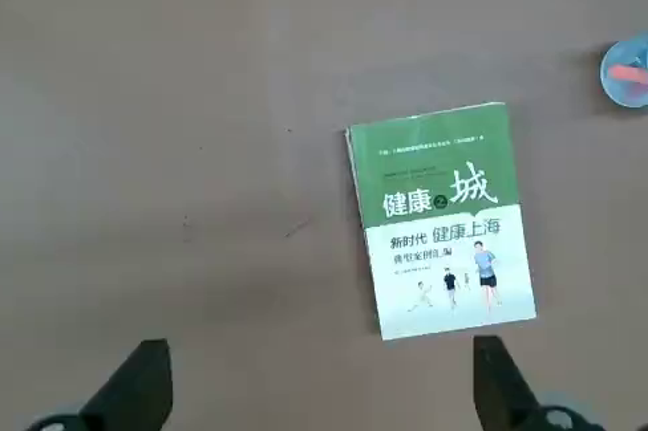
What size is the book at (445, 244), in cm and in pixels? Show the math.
Real size ~ 24.0 cm
Opposite edges: (425, 114), (458, 329)
Apparent size = sqrt((458 - 425)**2 + (329 - 114)**2) = 218 px
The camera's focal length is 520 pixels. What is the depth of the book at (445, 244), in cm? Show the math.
Depth = focal length * real size / apparent size = 520 * 24.0 / 218 = 57.2 cm
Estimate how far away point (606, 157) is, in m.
0.612
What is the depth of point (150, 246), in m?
0.594
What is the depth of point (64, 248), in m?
0.590
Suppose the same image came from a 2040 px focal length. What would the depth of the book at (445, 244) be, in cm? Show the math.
Depth = focal length * real size / apparent size = 2040 * 24.0 / 218 = 224.6 cm
